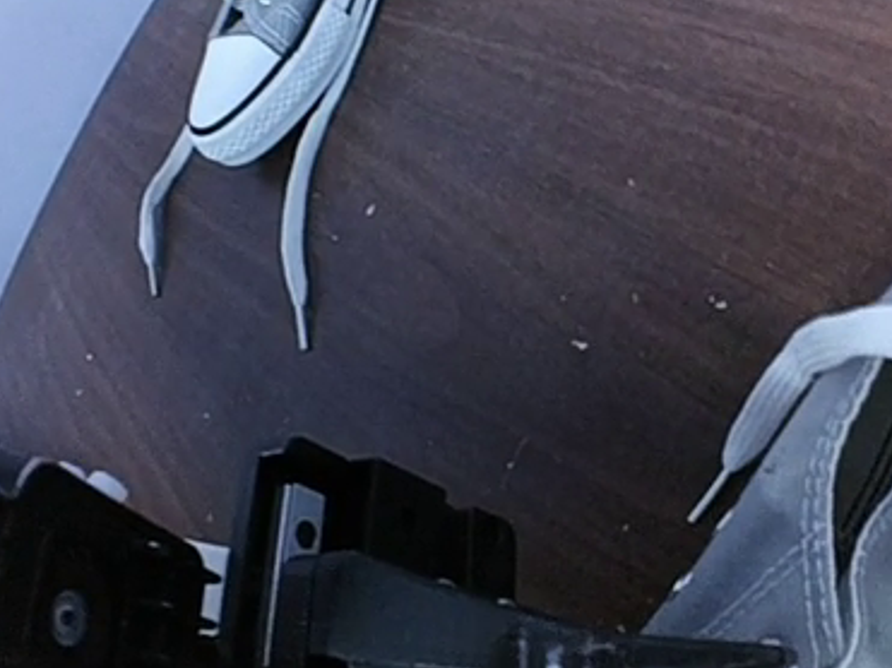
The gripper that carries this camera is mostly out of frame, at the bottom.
the white sole at 313,66 relative to the jaws, all three axes please
Report lengths in millimetres.
108mm to the left, 8mm up and 301mm forward in the hand's frame.
